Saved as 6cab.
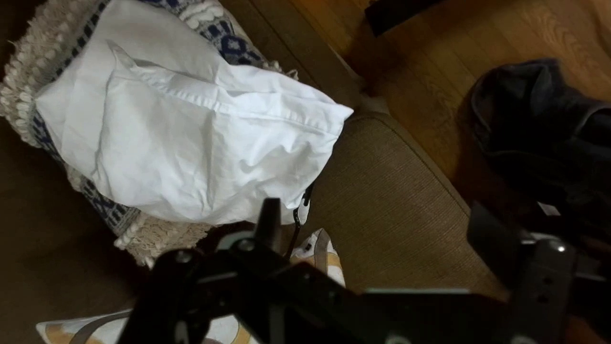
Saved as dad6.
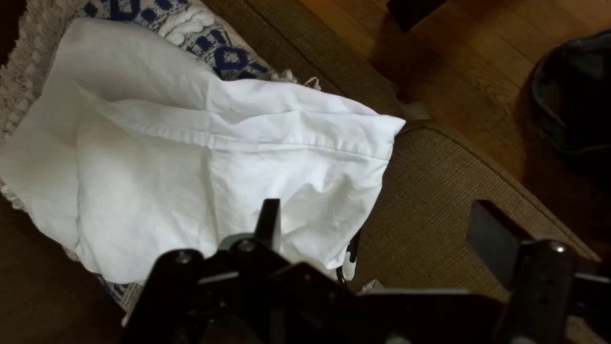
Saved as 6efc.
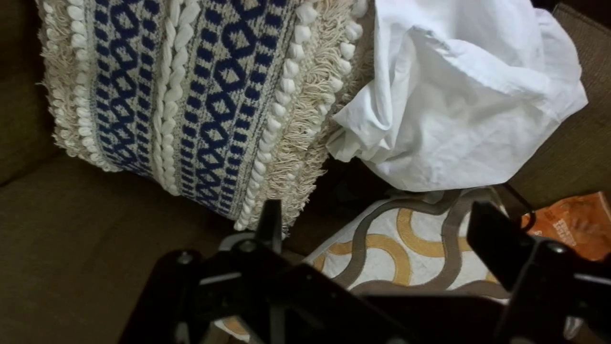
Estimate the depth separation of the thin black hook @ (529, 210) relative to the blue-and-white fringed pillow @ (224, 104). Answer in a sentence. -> The distance from the camera to the thin black hook @ (529, 210) minus the distance to the blue-and-white fringed pillow @ (224, 104) comes out to 11.3 cm.
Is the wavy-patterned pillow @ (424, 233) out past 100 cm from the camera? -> nope
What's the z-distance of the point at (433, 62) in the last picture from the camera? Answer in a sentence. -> The z-distance from the camera to the point at (433, 62) in the last picture is 34.5 cm.
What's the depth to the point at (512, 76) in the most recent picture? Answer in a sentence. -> The camera sees the point at (512, 76) in the most recent picture at a depth of 35.1 cm.
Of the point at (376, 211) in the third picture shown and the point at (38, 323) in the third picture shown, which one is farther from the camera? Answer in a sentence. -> Depth comparison of the point at (38, 323) in the third picture shown and the point at (376, 211) in the third picture shown: the farther is the point at (38, 323) in the third picture shown.
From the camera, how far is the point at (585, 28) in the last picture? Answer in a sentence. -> Looking through the camera, the point at (585, 28) in the last picture is about 42.3 cm away.
